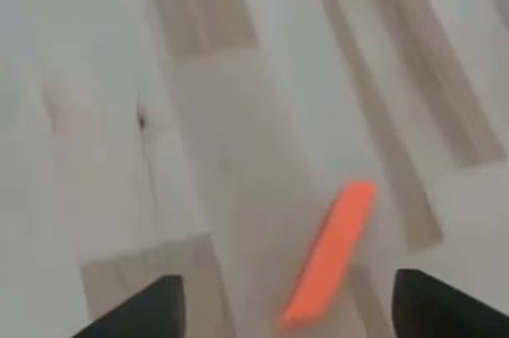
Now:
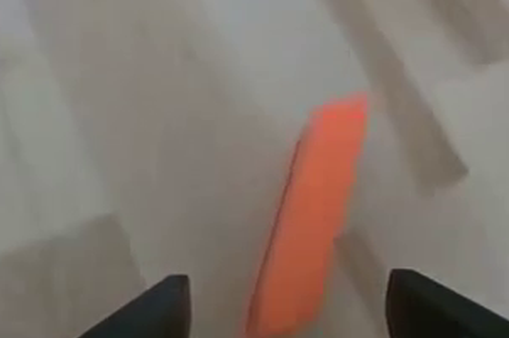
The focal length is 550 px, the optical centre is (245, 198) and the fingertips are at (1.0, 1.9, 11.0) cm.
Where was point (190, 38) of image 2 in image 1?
[270, 125]
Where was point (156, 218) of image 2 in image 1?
[234, 238]
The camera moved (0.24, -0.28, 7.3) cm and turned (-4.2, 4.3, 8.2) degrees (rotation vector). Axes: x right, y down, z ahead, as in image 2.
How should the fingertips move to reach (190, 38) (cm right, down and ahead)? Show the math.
Same point in image 1: (270, 125)
Lens distortion: small
Corrected for the turn = (270, 125) rotated by (4.2, -4.3, -8.2) degrees = (215, 84)
Disparity in y = 84 - 38 = 46 px
Pixels from centre = 84 - 198 = -114 px
Depth = (focal length * move down - pixels from centre * move ahead) / disparity = (550 * (-0.28) - (-114) * 7.3) / 46 = (-154 - (-832.2)) / 46 = 678.2 / 46 = 14.7 cm
Right of the camera = (x - centre x) * depth / focal length = (190 - 245) * 14.7 / 550 = -1.5 cm
Down from the camera = (y - centre y) * depth / focal length = (38 - 198) * 14.7 / 550 = -4.3 cm
Offset = (right, down, depth) - fingertips = (-1.5, -4.3, 14.7) - (1.0, 1.9, 11.0) = (-2.5, -6.2, 3.7) cm
Would closing now pinch that exact spot? no
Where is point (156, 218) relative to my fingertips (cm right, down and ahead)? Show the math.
Same point in image 1: (234, 238)
Lens distortion: small
Corrected for the turn = (234, 238) rotated by (4.2, -4.3, -8.2) degrees = (196, 202)
Disparity in x = 196 - 156 = 40 px
Pixels from centre = 196 - 245 = -49 px
Depth = (focal length * move right - pixels from centre * move ahead) / disparity = (550 * 0.24 - (-49) * 7.3) / 40 = (132 - (-357.7)) / 40 = 489.7 / 40 = 12.2 cm
Right of the camera = (x - centre x) * depth / focal length = (156 - 245) * 12.2 / 550 = -2.0 cm
Down from the camera = (y - centre y) * depth / focal length = (218 - 198) * 12.2 / 550 = 0.4 cm
Offset = (right, down, depth) - fingertips = (-2.0, 0.4, 12.2) - (1.0, 1.9, 11.0) = (-3.0, -1.5, 1.2) cm
Would closing now pinch that exact spot? no
